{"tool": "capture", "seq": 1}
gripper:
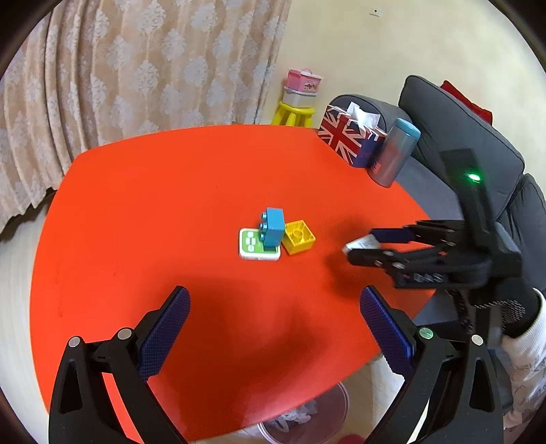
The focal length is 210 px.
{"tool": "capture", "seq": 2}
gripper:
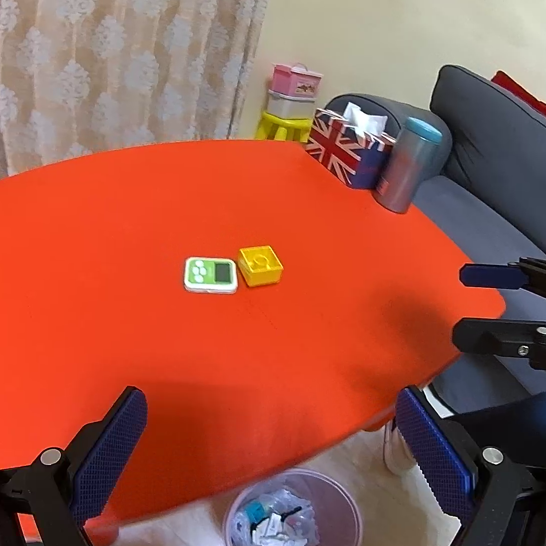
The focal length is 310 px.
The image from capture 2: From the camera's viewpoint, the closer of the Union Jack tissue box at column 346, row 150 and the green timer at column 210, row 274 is the green timer.
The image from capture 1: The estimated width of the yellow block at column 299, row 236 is 3.8 cm.
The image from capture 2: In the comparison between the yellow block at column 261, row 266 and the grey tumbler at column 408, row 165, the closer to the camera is the yellow block.
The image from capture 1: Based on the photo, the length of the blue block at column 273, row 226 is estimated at 4.9 cm.
